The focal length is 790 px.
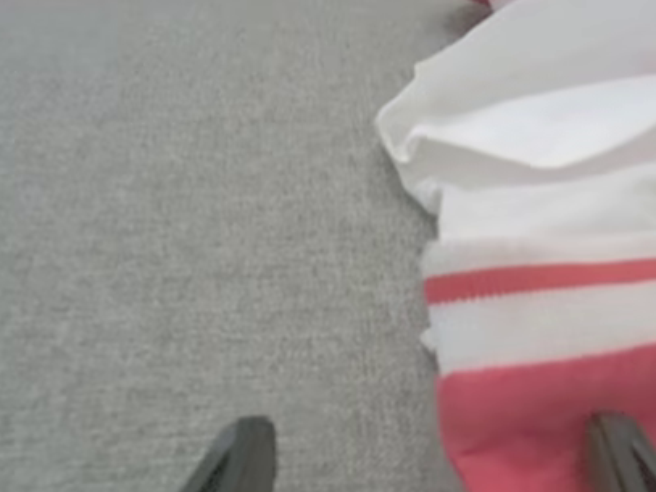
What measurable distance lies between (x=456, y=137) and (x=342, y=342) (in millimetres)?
55

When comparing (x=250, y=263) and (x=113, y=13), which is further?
(x=113, y=13)

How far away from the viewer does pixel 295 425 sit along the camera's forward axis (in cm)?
11.8

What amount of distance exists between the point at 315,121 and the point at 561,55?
0.194ft

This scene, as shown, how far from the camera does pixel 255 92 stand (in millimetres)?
212

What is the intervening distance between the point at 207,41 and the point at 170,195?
0.294 ft

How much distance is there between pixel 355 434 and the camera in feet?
0.380

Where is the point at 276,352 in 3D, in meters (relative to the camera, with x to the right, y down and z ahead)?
(-0.008, 0.018, 0.131)

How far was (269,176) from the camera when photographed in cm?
17.7

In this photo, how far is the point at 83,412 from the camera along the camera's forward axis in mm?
123

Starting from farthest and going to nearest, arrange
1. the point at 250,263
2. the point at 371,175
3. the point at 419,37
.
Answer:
the point at 419,37 > the point at 371,175 > the point at 250,263

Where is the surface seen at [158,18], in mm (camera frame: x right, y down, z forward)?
(-51, -69, 266)

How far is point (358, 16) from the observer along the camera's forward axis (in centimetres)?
26.0

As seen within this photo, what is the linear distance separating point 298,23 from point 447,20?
45 millimetres

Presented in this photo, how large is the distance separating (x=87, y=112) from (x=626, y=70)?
0.419 ft

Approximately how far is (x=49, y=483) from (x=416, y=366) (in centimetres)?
5.7

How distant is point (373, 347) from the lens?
0.131m

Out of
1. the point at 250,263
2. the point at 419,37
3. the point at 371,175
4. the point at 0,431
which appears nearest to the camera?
the point at 0,431

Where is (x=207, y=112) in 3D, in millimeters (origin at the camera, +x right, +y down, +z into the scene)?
(-29, -32, 204)

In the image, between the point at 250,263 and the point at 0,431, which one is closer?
the point at 0,431

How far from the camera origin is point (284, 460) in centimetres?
11.3

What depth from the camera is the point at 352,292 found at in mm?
142

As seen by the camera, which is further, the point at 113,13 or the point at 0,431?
the point at 113,13
